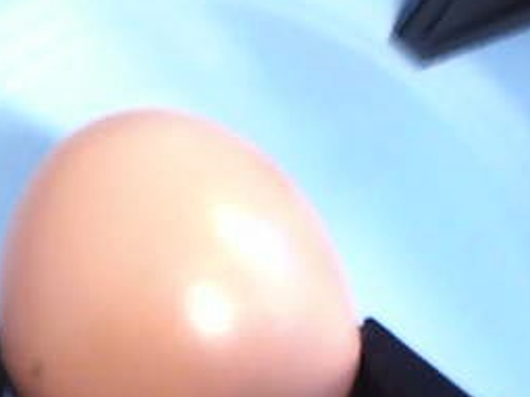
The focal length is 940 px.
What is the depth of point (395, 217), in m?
0.23
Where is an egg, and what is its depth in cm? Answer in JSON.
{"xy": [179, 319], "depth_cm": 10.9}
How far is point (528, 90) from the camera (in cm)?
23.2
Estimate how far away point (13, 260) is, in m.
0.12
